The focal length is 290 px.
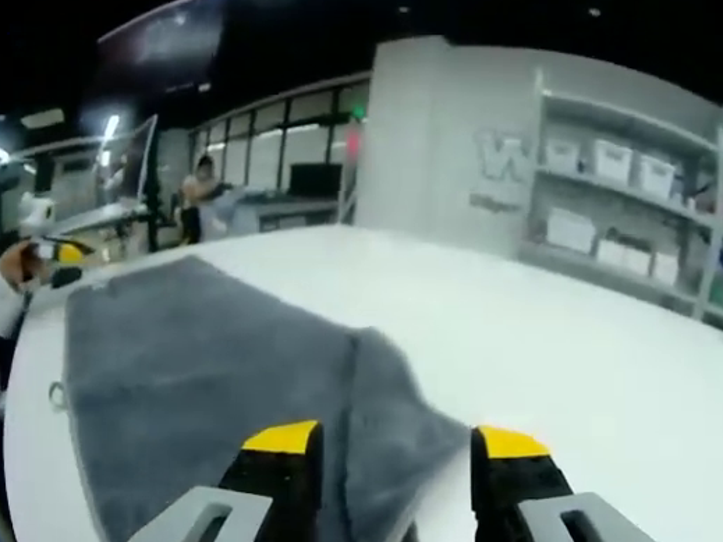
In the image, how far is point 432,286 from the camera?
0.565 meters

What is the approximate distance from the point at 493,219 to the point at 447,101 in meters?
1.216

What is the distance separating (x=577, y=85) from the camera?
1.688m

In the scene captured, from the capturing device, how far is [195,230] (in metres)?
2.721

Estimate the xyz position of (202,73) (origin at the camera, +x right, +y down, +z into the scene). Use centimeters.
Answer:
(-40.1, -49.2, 53.1)

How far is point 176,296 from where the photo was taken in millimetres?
411

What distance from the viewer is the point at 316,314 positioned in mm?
401

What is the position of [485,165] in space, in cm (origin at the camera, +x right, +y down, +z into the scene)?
(107.2, -95.7, 234.1)

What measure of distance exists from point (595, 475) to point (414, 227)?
8.919 feet

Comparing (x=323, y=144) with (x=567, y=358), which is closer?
(x=567, y=358)

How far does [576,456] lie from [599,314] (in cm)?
47.6

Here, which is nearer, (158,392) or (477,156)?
(158,392)

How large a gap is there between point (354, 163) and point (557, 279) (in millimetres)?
2361

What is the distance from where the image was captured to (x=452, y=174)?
99.38 inches

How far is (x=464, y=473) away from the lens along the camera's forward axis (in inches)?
6.42

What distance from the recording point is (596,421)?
0.643ft

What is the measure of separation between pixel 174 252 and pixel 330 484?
2.424ft

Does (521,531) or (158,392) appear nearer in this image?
(521,531)

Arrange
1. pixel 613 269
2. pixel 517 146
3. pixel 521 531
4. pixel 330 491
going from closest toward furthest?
pixel 521 531 → pixel 330 491 → pixel 613 269 → pixel 517 146

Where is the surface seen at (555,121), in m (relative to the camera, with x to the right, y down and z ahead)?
(1.579, -1.304, 1.870)

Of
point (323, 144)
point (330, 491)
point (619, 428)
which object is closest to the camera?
point (330, 491)

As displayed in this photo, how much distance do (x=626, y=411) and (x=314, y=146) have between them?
4336 millimetres

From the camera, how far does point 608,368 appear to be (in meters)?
0.286
